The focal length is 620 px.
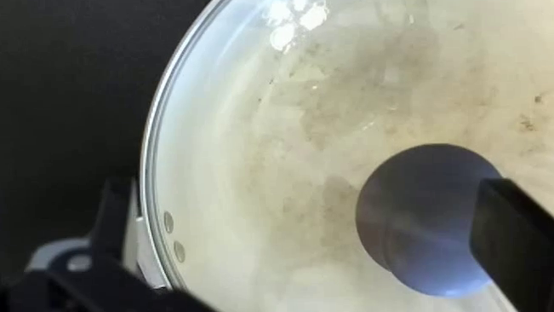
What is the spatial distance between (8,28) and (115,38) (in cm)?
6.4

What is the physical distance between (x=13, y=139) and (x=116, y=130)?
6.6 cm

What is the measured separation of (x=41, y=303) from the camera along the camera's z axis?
0.353 feet

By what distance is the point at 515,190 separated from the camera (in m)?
0.16

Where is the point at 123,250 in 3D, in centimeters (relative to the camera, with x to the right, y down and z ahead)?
(-3.1, 1.9, 12.4)

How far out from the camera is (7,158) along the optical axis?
374 mm

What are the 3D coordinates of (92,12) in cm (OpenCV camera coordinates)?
(-10.5, -8.2, 34.5)

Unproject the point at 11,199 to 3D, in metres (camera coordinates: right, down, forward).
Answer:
(-0.170, 0.028, 0.384)

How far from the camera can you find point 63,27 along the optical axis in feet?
1.14

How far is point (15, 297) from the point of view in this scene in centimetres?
10.7

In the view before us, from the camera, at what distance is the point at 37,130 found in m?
0.37

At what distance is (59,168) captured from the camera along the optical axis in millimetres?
377

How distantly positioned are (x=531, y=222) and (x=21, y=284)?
10.7cm

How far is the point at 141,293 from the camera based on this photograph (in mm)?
100

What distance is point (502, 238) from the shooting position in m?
0.16
